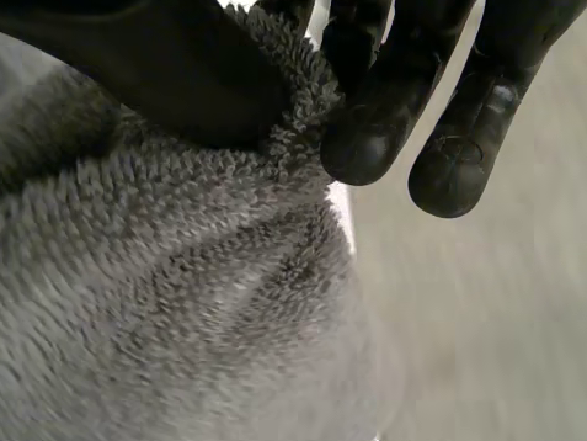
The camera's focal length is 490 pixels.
The camera sees pixel [522, 335] at a depth of 632 mm.
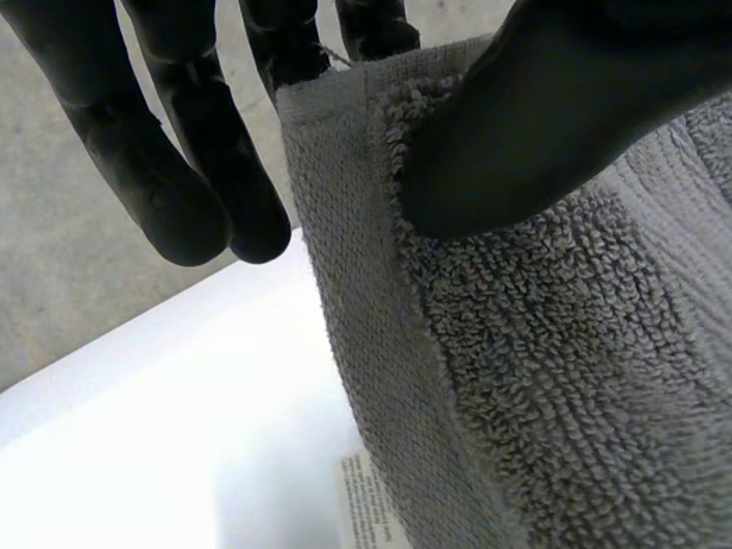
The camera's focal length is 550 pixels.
The camera sees pixel [173, 375] at a depth of 438 mm.
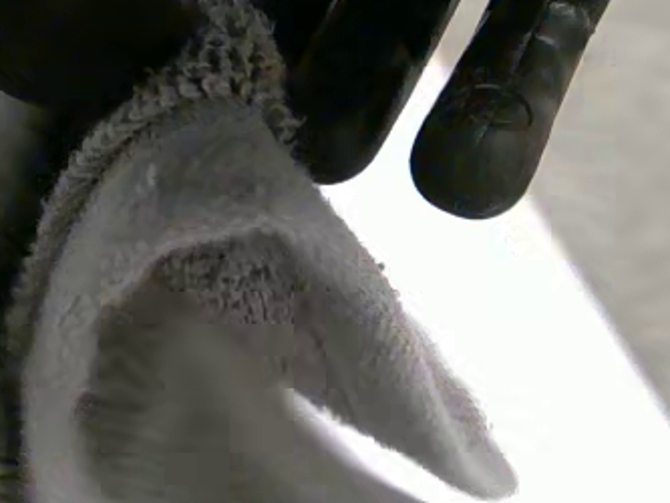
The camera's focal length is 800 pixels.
The camera sees pixel [453, 300] at a depth of 503 mm.
